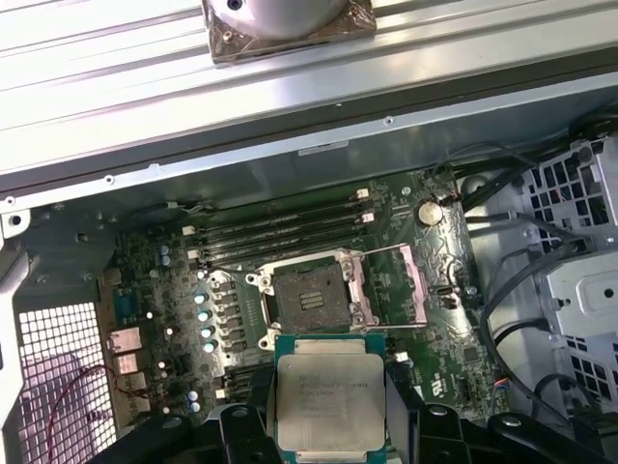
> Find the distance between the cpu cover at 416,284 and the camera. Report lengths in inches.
12.6 inches.
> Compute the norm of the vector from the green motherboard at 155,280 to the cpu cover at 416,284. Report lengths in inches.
8.7 inches.
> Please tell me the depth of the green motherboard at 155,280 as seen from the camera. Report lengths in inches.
13.0 inches.
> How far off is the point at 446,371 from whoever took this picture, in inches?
12.5 inches.
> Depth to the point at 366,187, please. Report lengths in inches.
13.0 inches.
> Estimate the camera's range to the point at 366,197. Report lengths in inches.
12.5 inches.
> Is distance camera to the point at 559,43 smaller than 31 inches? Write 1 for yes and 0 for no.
1
